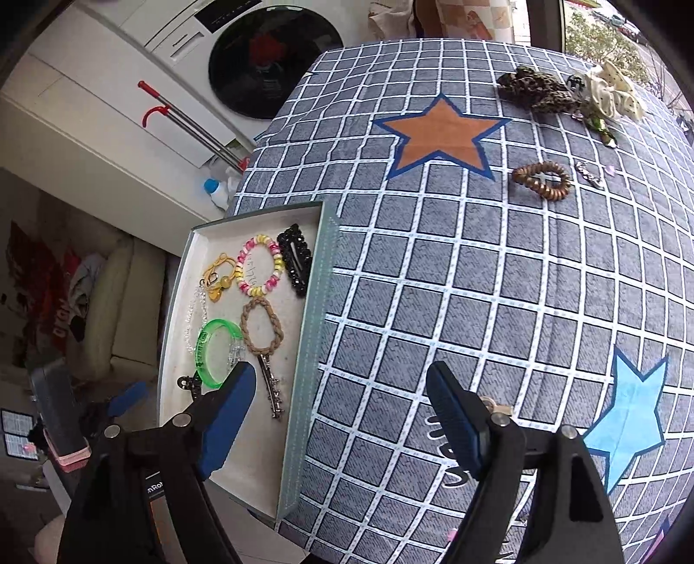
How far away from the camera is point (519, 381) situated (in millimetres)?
158

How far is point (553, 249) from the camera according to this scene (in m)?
0.167

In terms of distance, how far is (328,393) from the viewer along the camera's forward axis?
218 millimetres

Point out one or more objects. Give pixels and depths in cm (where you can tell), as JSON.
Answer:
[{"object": "checked grey cloth", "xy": [477, 282], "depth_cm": 19.1}, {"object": "white bow", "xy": [616, 93]}, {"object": "brown coil hair tie", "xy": [542, 180]}, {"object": "leopard scrunchie", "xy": [538, 91]}, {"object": "shallow white-lined tray", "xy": [312, 347], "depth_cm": 21.7}]

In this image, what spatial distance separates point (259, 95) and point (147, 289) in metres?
1.015

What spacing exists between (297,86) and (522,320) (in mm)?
501

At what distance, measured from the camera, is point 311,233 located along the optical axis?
26.6cm

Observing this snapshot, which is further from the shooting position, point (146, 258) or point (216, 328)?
point (146, 258)

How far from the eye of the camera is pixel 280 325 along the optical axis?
25.2 cm

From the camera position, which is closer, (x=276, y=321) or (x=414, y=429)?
(x=414, y=429)

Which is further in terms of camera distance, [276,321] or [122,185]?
[122,185]

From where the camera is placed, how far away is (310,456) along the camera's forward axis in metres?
0.209

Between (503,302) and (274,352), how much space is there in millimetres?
207

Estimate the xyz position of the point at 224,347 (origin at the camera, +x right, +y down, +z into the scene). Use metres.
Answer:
(-0.129, 0.057, 0.276)

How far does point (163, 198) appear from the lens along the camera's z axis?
76.4 cm

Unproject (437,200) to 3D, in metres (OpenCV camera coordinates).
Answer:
(0.089, -0.087, 0.221)

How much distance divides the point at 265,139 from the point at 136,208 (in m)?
0.733

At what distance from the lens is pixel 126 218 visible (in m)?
0.748
